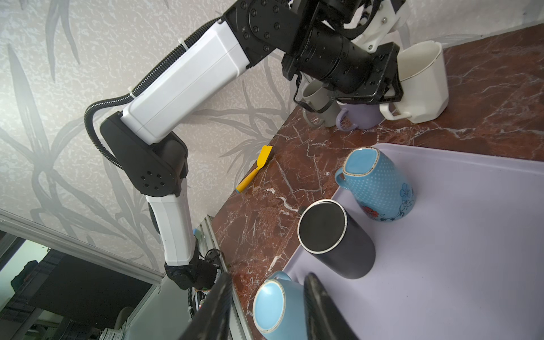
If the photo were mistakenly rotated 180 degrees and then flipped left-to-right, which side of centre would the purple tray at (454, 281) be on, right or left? right
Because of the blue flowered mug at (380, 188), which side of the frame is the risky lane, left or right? right
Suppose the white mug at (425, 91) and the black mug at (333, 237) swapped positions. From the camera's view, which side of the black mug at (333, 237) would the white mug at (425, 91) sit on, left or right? left
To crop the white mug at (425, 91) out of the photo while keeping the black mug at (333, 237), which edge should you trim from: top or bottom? top
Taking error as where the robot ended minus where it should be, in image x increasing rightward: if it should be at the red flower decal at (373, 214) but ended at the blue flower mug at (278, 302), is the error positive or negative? negative
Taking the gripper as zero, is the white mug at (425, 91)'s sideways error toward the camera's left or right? right
